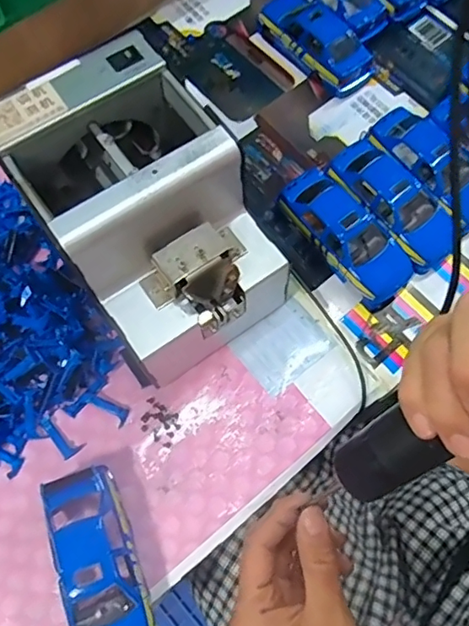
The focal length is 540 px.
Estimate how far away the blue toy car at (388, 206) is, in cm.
45.9
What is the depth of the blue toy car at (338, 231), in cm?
45.0
